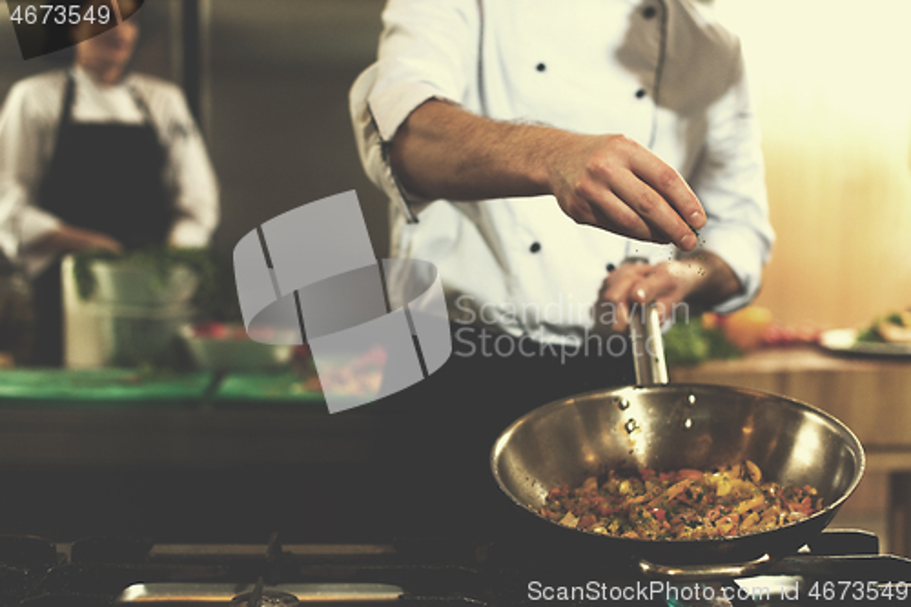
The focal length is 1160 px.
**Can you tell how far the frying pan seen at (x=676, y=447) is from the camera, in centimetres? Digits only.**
89.0

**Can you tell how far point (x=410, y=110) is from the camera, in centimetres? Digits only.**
89.1

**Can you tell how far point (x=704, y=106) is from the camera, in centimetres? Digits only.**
109.0

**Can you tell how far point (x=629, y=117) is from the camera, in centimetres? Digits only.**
106.2

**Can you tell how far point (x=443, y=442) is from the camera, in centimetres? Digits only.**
109.6

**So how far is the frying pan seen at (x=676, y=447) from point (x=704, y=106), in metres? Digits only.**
0.362

